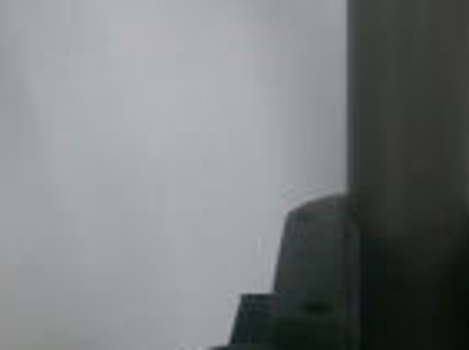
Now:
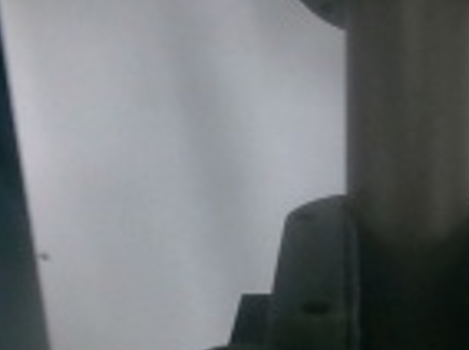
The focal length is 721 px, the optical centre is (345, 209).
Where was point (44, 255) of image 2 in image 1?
out of view
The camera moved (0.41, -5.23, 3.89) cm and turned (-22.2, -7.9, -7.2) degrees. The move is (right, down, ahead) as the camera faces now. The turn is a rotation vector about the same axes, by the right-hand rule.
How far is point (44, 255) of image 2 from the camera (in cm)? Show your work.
Same point in image 1: out of view, so can't triangulate
Depth by eye ≈ 16.4 cm
